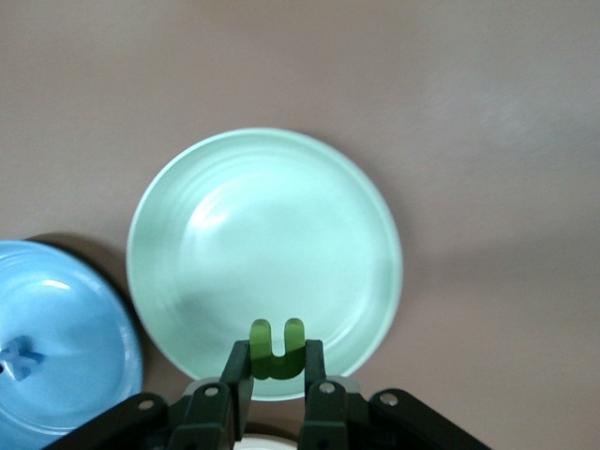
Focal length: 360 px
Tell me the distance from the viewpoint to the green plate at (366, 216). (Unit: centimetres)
25.6 centimetres
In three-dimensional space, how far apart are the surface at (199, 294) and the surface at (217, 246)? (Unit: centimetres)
4.3 centimetres
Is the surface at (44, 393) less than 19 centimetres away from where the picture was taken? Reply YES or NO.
NO
